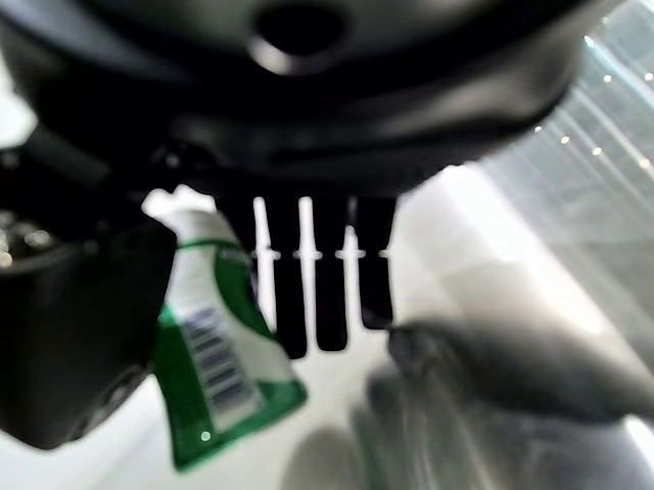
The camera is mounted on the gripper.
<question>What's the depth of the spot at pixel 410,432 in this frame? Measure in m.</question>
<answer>Around 0.13 metres.</answer>
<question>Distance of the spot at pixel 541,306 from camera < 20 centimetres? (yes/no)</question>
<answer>yes</answer>
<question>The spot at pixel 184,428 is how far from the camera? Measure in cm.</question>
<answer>The depth is 8 centimetres.</answer>
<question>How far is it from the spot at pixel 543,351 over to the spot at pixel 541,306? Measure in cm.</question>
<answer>Somewhere around 2 centimetres.</answer>
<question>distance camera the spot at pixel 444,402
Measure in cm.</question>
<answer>Around 13 centimetres.</answer>
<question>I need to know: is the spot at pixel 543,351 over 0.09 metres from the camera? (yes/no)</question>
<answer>yes</answer>
